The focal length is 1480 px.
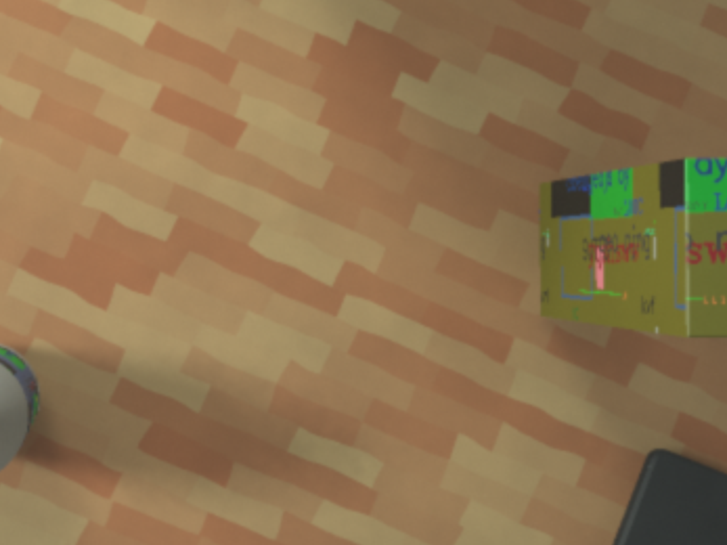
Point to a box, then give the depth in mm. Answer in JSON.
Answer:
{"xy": [698, 248], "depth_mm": 597}

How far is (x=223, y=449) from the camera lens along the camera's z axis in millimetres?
773

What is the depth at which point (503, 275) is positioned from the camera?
2.611ft

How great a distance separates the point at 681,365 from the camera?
81.2 cm

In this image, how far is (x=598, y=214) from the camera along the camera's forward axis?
2.303 ft

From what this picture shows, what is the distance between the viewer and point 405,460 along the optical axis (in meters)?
0.788

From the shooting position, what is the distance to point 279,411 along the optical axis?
0.777 meters

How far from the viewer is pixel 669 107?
2.655 feet

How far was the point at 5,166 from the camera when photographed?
75.3 centimetres
